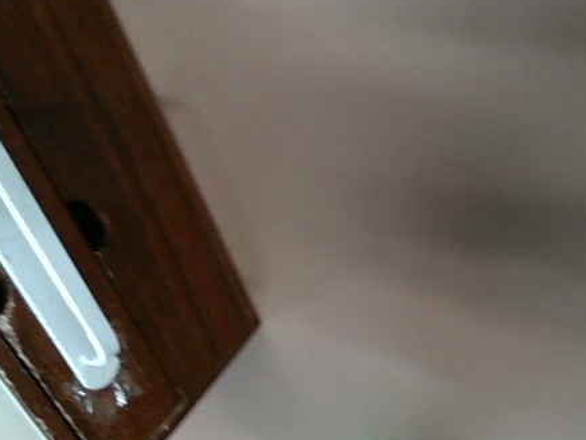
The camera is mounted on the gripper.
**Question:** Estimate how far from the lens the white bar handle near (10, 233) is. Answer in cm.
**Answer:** The white bar handle near (10, 233) sits about 30.7cm away.

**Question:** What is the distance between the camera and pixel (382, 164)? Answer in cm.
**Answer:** Estimated at 35.5cm.

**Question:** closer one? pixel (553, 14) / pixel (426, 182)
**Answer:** That's pixel (553, 14).

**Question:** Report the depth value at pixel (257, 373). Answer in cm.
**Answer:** 56.9cm, roughly.

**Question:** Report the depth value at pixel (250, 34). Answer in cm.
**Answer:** Somewhere near 35.1cm.

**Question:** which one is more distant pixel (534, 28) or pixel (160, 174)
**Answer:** I'd go with pixel (160, 174).

